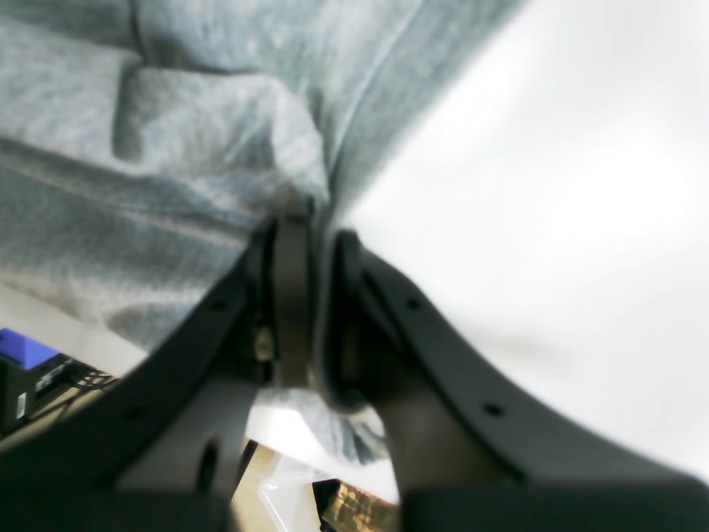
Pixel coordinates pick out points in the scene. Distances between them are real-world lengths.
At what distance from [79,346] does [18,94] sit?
8.3 centimetres

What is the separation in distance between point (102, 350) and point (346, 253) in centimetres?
9.7

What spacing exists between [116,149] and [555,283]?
0.122 metres

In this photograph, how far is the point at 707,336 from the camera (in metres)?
0.112

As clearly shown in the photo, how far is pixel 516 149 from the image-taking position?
102 millimetres

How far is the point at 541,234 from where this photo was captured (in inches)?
4.23

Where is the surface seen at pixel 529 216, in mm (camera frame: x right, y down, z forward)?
(43, -12, 106)

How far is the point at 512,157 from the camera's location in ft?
0.337

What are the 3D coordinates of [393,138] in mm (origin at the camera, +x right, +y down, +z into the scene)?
(9, -30, 97)

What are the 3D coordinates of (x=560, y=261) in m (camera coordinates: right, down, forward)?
(0.052, -0.001, 0.109)

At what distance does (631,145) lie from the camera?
0.098 meters

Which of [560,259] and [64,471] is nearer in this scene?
[64,471]

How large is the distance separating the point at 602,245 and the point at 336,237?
66 mm

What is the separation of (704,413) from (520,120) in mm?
96

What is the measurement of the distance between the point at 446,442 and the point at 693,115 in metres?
0.090

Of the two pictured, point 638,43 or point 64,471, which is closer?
point 64,471

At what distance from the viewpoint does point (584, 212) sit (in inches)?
4.10

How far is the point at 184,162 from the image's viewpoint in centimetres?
10.2

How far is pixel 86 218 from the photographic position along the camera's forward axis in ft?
0.385

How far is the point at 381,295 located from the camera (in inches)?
3.41
